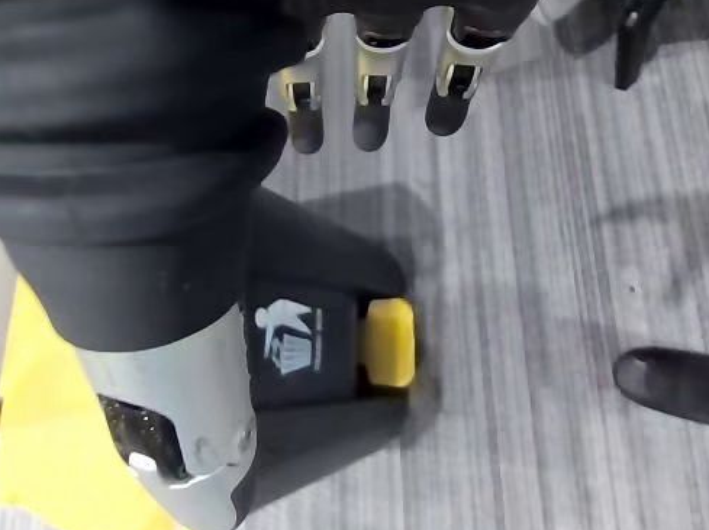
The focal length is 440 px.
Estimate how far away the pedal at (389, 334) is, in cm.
60.5
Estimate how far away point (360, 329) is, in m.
0.627
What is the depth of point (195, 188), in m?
0.052
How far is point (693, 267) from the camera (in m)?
0.494
